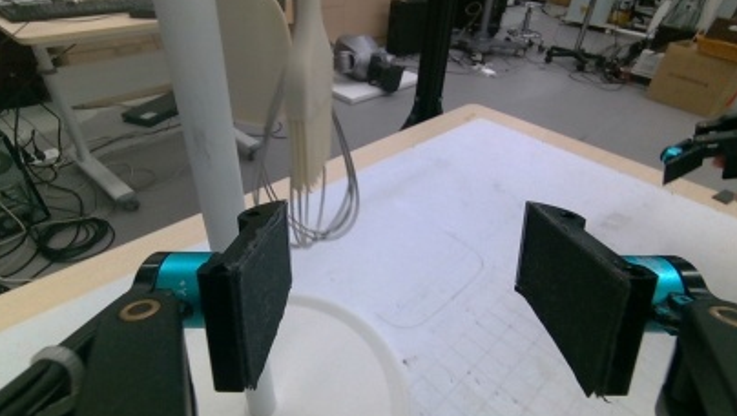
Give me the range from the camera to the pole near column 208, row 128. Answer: 14.6 centimeters
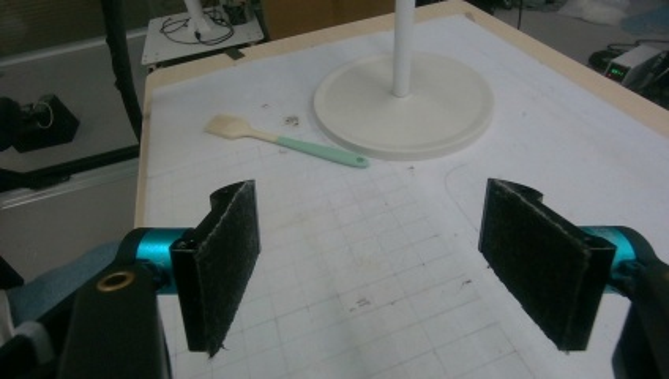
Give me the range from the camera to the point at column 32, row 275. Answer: 105.0 centimeters
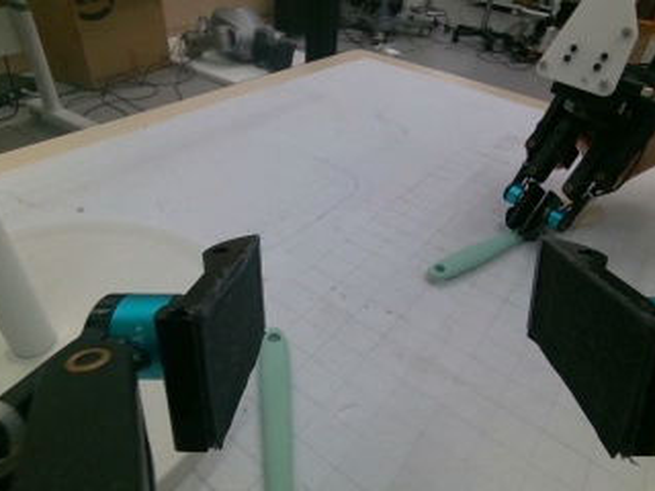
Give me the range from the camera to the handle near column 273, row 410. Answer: 21.6 centimeters
